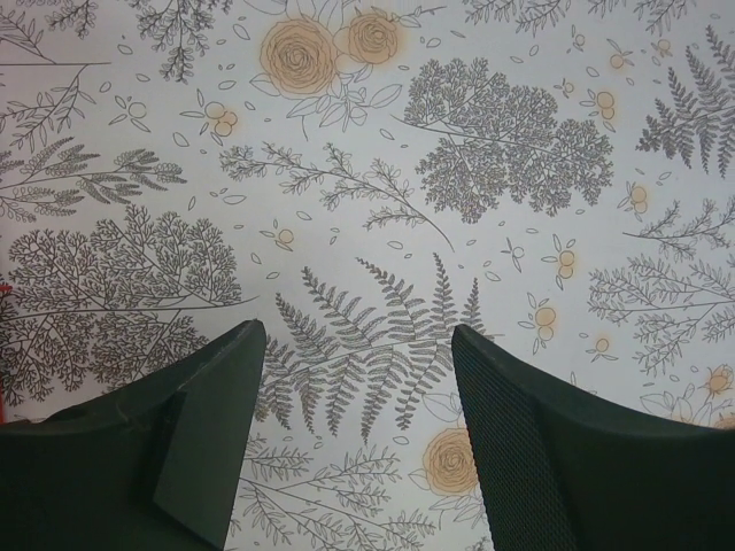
Of the spot at pixel (x=555, y=387) and the spot at pixel (x=330, y=378), the one farther from the camera is the spot at pixel (x=330, y=378).
The nearer to the camera, of the spot at pixel (x=227, y=301) and the spot at pixel (x=594, y=281), is the spot at pixel (x=227, y=301).
The spot at pixel (x=438, y=484) appears at a camera distance of 0.256m.
From the viewpoint of this photo, the spot at pixel (x=141, y=32) is 0.217m away.
The depth of the spot at pixel (x=617, y=62) is 0.262m.
